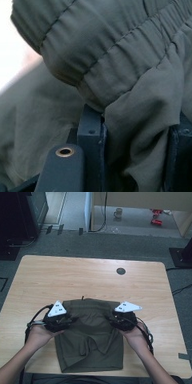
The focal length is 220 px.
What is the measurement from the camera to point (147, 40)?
95mm

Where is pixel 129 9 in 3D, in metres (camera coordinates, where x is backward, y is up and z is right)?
(-0.092, 0.035, 0.014)

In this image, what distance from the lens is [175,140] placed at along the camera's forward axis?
0.077 metres

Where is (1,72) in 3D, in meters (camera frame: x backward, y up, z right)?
(-0.232, 0.024, -0.095)

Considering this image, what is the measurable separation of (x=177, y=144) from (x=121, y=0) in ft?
0.196

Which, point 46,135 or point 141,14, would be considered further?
point 46,135

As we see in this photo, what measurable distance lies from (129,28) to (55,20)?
30 mm

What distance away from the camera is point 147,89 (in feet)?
0.283

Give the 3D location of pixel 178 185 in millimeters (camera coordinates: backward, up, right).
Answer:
(-81, -34, 31)

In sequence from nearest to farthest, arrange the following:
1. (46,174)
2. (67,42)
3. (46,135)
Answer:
(46,174)
(67,42)
(46,135)

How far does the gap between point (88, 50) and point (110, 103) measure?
2.3cm

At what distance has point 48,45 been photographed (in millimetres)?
92

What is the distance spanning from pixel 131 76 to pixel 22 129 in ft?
0.320

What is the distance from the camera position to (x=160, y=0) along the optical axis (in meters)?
0.106

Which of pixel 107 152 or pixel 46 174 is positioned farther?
pixel 107 152

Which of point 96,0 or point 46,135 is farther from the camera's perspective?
point 46,135

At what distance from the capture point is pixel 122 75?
91mm

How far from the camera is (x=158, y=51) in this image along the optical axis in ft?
0.320

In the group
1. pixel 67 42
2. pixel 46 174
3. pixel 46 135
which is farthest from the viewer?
pixel 46 135

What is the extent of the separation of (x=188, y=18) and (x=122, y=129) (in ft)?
0.288

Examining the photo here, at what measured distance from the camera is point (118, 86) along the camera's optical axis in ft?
0.300

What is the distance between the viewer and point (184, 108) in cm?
11.5

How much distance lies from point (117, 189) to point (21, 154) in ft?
0.255
